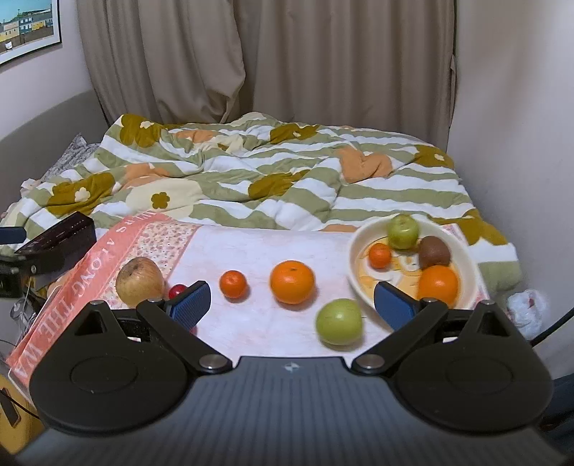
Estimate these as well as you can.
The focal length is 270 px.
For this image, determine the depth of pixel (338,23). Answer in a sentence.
The distance between the lens and pixel (338,23) is 40.5 in.

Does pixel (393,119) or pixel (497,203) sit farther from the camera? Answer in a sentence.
When pixel (393,119) and pixel (497,203) are compared by camera distance, the farther is pixel (393,119).

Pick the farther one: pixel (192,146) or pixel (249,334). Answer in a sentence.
For pixel (192,146) versus pixel (249,334), the deeper object is pixel (192,146).

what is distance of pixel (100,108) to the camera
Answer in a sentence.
Pixel (100,108) appears at a camera distance of 51.2 in.

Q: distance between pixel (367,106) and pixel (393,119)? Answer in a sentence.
A string stretched from pixel (367,106) to pixel (393,119) would measure 6.6 in.

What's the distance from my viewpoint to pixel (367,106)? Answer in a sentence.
Pixel (367,106) sits 52.2 in from the camera.

